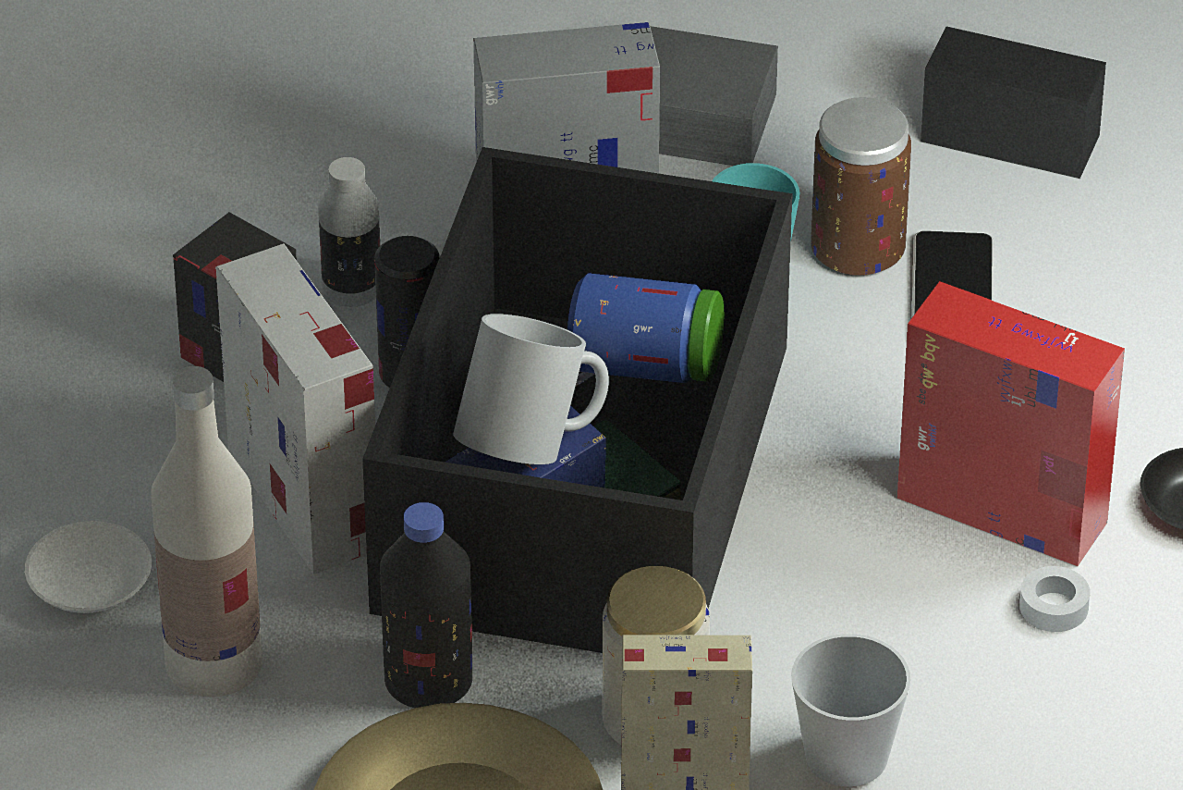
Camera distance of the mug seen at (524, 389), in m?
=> 3.83 metres
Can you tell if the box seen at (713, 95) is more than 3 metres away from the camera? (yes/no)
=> Yes
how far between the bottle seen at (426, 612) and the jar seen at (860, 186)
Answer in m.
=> 0.61 metres
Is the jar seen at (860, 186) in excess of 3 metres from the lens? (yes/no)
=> Yes
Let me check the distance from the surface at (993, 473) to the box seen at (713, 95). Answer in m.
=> 0.53 metres
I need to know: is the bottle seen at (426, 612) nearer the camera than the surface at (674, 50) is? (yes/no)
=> Yes
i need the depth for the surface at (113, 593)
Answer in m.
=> 3.93 metres
